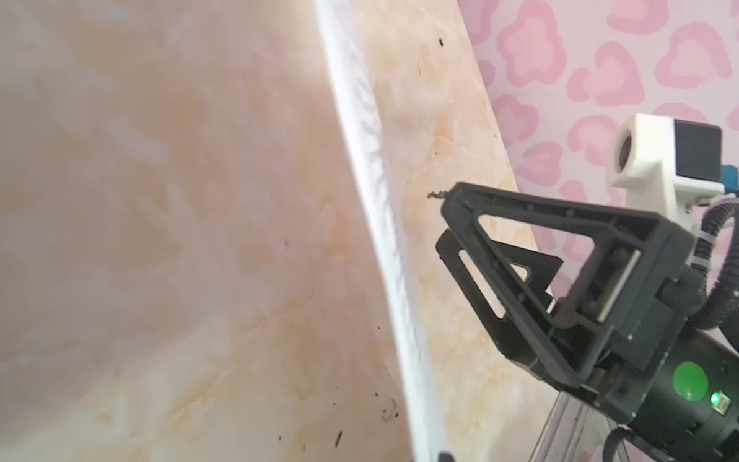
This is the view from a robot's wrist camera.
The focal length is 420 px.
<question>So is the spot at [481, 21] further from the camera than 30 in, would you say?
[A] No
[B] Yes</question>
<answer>A</answer>
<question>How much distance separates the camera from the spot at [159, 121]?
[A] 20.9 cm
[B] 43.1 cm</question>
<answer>A</answer>
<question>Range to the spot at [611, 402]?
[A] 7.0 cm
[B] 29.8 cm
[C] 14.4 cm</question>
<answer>C</answer>
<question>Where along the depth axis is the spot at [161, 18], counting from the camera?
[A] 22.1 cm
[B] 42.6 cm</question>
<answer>A</answer>
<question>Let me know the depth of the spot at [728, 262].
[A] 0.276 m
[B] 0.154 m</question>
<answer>B</answer>
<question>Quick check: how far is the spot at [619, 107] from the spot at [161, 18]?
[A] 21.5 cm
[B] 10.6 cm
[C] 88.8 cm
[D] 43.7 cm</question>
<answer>D</answer>
